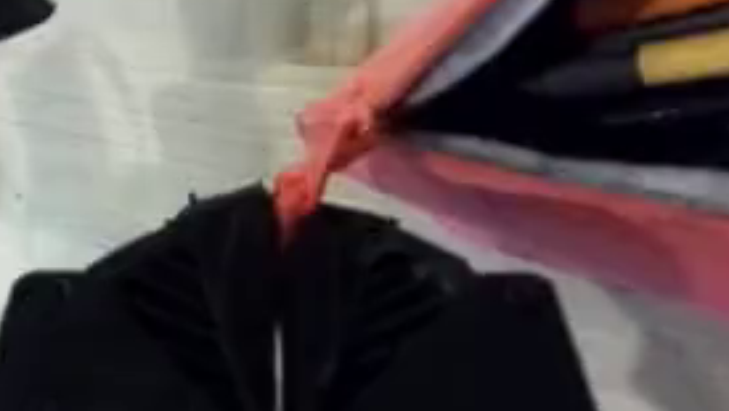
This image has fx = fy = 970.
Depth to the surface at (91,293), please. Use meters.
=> It's roughly 0.146 meters from the lens.
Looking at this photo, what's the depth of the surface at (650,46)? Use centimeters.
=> Around 23.5 centimeters.
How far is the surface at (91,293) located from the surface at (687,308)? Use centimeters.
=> Just about 19.2 centimeters.
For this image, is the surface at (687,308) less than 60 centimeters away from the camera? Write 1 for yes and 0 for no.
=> 1
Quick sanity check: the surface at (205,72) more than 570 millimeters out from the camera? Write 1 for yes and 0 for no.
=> 0
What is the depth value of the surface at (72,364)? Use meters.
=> The camera is 0.133 meters from the surface at (72,364).
